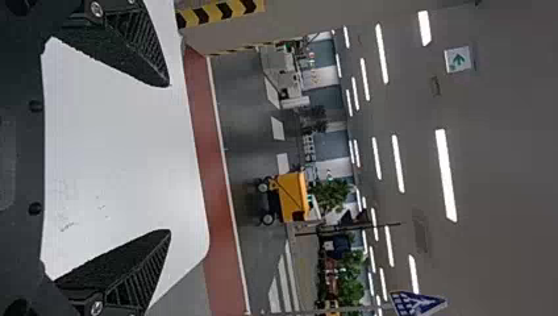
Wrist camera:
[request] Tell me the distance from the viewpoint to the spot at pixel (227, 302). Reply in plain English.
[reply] The estimated depth of the spot at pixel (227, 302) from the camera is 283.9 centimeters.
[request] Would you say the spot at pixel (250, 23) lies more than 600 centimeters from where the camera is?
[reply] no
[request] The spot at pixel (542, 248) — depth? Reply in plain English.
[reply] Relative to the camera, the spot at pixel (542, 248) sits at a depth of 228.5 centimeters.
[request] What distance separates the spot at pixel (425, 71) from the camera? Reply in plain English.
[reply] In this image, the depth of the spot at pixel (425, 71) is roughly 410.5 centimeters.
